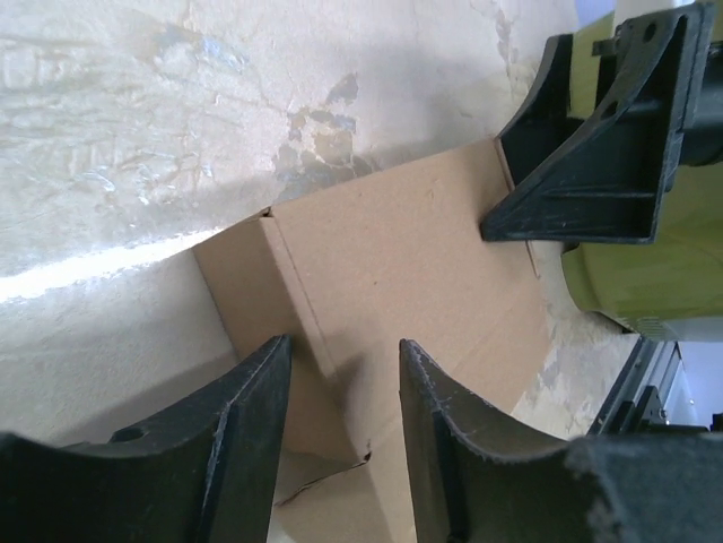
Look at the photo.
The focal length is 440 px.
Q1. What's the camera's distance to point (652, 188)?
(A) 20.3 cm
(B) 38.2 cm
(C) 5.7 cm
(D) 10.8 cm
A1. A

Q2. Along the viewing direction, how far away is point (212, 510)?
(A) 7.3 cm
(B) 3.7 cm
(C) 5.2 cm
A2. A

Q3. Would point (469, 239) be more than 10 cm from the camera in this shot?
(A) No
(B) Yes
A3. B

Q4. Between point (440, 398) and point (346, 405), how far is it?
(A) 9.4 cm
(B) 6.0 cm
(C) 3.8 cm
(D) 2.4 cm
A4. B

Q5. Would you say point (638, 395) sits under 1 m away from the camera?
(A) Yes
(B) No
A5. A

